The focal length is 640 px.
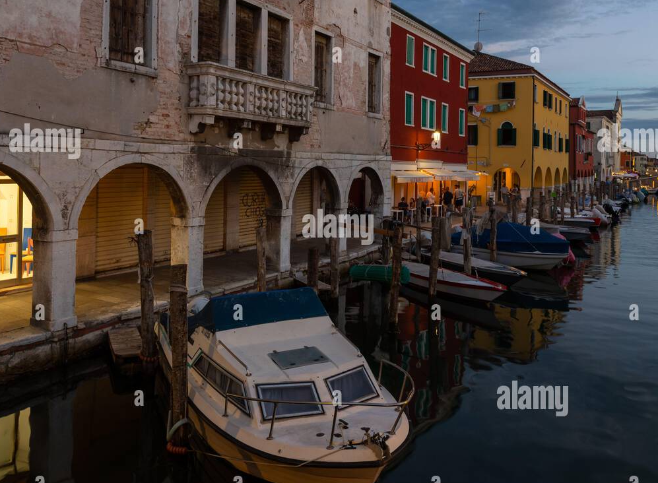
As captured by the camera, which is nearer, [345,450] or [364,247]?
[345,450]

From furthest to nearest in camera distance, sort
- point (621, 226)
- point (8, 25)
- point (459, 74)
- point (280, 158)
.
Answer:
point (621, 226)
point (459, 74)
point (280, 158)
point (8, 25)

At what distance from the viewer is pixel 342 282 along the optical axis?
23.1m

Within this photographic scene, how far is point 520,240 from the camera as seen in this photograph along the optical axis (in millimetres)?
26556

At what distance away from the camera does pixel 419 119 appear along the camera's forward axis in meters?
32.3

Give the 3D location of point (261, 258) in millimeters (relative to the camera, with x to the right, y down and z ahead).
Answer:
(-1702, 446, 16129)

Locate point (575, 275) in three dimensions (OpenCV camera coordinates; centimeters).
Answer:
(1044, 144, 2681)

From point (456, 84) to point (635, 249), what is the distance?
538 inches

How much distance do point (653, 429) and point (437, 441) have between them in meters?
3.88

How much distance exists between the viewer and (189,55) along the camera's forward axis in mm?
15246

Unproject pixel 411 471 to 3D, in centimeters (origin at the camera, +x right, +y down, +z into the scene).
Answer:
(123, 343, 939)

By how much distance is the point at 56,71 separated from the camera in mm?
12328

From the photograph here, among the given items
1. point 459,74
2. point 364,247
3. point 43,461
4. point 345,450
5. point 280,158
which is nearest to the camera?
point 345,450

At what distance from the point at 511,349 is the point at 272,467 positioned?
9.50 meters

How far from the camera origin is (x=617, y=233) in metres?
43.8

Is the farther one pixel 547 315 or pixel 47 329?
pixel 547 315

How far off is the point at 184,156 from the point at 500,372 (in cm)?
890

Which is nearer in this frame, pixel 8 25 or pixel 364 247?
pixel 8 25

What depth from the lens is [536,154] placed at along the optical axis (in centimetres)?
4884

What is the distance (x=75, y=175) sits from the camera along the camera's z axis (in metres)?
12.8

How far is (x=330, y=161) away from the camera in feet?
70.2

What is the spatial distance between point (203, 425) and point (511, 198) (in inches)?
1069

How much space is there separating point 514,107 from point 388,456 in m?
43.3
